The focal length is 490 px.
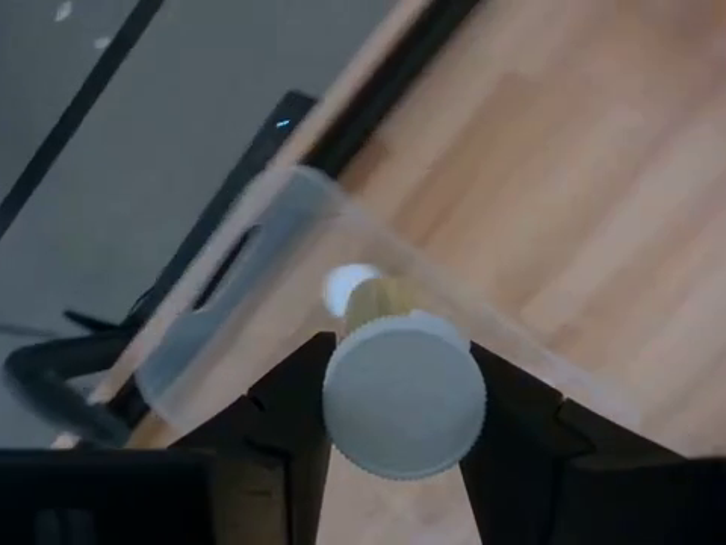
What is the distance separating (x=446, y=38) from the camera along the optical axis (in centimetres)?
27.6

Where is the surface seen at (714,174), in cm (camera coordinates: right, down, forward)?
(17.7, -4.9, 24.9)

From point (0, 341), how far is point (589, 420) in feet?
5.092

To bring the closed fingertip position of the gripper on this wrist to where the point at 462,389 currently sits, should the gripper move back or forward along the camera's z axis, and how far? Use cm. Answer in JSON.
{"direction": "back", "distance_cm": 2.8}

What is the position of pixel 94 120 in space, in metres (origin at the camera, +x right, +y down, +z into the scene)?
(-0.651, -0.368, 1.167)

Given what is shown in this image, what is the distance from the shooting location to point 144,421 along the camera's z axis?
0.316m

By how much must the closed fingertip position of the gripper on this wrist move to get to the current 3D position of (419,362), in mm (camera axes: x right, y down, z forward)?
(2, -5, -28)

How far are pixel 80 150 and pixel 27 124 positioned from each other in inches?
11.18

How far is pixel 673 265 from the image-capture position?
253 millimetres

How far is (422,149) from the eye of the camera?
0.921ft

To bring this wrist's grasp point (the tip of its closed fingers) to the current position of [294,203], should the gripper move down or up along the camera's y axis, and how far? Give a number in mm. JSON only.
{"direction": "up", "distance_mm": 61}

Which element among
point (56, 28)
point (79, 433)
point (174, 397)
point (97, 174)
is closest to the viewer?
point (79, 433)

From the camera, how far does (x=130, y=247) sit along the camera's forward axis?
3.696ft

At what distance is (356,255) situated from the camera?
289 mm

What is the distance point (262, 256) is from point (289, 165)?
5.7 centimetres

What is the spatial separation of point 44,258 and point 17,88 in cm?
51.3

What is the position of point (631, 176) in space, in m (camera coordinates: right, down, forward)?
(0.140, -0.050, 0.257)

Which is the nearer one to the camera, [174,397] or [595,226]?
[595,226]

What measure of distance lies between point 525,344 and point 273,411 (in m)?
0.223

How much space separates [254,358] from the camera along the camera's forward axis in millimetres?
304

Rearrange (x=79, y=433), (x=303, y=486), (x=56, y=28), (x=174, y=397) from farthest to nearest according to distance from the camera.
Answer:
(x=56, y=28) → (x=174, y=397) → (x=79, y=433) → (x=303, y=486)

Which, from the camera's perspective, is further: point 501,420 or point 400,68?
point 400,68

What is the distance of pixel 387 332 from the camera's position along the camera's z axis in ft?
0.264

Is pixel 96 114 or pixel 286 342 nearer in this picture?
pixel 286 342

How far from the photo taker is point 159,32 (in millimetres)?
1117

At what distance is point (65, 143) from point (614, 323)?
1.388m

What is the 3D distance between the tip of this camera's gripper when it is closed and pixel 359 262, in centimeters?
18.1
